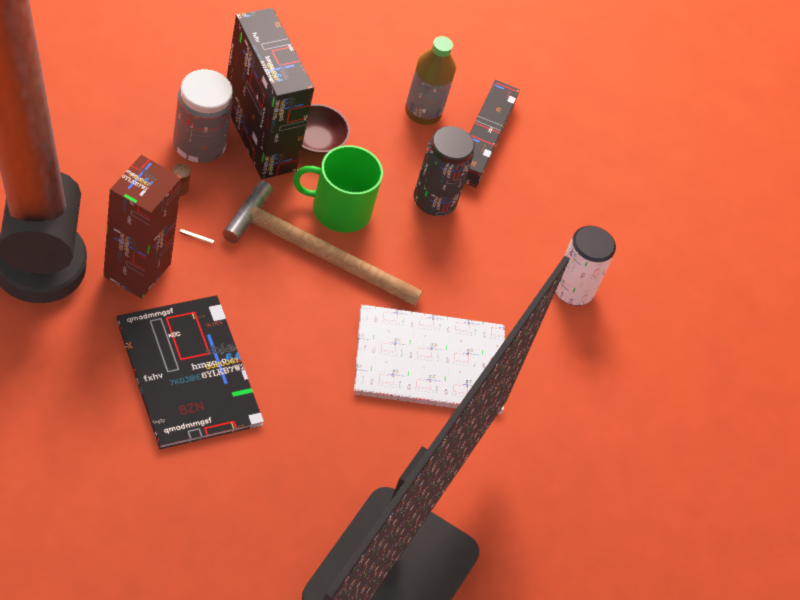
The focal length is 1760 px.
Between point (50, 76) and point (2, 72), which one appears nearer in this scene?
point (2, 72)

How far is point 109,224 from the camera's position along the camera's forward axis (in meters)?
2.431

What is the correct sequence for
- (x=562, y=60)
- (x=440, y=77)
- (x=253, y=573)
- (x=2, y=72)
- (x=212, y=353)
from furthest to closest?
(x=562, y=60) → (x=440, y=77) → (x=212, y=353) → (x=253, y=573) → (x=2, y=72)

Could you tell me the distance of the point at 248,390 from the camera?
8.074 ft

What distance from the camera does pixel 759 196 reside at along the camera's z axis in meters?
2.853

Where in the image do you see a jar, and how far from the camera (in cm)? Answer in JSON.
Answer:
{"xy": [203, 116], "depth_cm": 259.1}

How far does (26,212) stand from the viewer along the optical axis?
7.740ft

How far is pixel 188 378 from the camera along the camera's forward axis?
2454 mm

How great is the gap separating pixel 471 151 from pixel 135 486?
2.305 ft

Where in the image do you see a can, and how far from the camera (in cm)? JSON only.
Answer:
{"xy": [585, 264], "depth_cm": 257.3}

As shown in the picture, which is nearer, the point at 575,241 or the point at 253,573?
the point at 253,573

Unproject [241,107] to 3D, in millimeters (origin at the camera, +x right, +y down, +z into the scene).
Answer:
(-242, -294, 2687)

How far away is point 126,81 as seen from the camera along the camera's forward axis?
2.749 metres

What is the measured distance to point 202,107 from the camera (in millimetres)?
2578

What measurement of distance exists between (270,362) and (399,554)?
0.395 m

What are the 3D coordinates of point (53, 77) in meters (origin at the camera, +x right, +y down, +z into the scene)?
(-0.536, -0.345, 2.727)

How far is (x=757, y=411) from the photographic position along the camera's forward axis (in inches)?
102.83

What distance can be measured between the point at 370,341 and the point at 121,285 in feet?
1.202

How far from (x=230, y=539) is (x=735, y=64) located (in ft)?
4.164
